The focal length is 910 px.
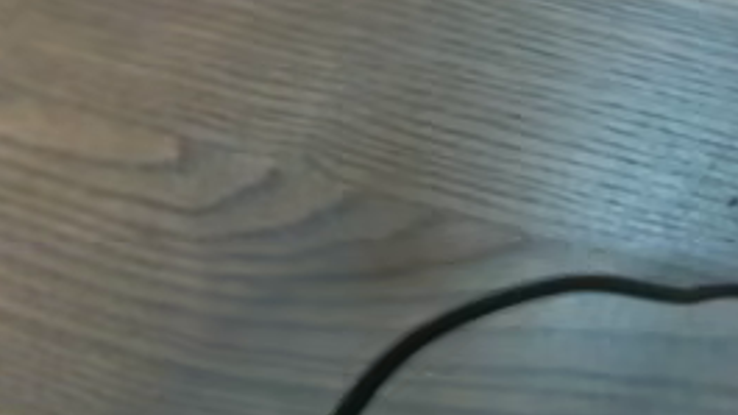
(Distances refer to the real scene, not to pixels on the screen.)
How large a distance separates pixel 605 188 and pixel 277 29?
0.430 feet

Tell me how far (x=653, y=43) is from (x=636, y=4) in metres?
0.015

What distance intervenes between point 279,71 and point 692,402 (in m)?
0.188

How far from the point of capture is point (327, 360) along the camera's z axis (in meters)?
0.333

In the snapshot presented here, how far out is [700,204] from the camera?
315 mm

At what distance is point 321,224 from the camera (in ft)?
1.089

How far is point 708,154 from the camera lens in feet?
1.031

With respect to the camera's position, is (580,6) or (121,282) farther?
(121,282)

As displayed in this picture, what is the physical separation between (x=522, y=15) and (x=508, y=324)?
0.360 ft

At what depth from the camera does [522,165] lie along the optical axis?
32.2 cm

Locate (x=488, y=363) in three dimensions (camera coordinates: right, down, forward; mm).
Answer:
(43, 56, 325)

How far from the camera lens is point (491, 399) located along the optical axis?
32.6cm

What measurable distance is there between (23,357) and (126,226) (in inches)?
2.62

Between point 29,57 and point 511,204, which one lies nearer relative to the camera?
point 511,204

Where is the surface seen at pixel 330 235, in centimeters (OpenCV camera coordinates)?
(-1.4, 1.0, 33.2)

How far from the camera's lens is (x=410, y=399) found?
1.080 ft

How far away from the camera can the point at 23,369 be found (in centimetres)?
34.8

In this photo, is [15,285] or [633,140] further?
[15,285]

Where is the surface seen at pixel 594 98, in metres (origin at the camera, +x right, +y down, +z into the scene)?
(0.079, -0.038, 0.319)

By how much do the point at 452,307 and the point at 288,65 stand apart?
0.349 feet

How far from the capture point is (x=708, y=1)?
313 millimetres
